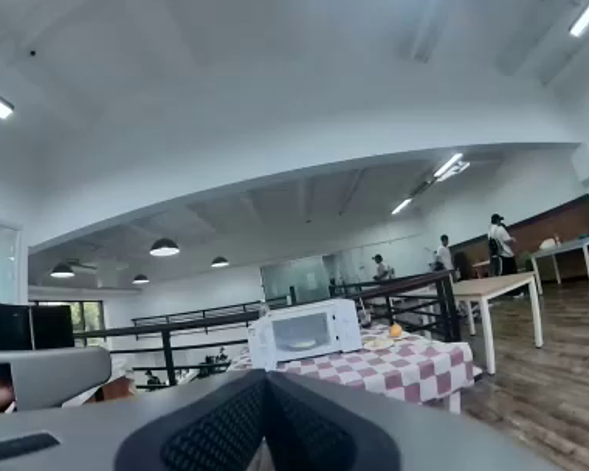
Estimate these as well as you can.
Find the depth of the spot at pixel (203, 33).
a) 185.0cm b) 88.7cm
a
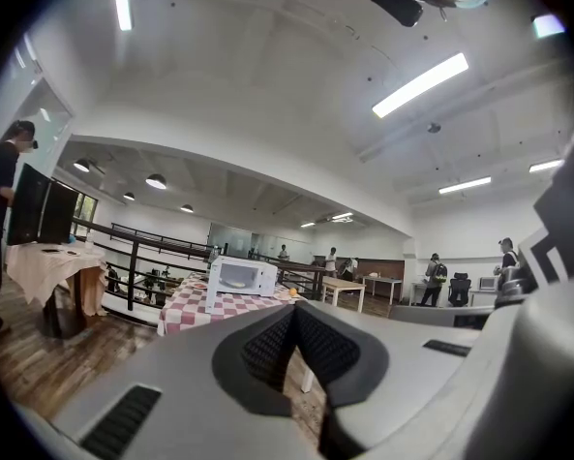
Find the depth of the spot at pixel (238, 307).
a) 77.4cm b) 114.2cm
a
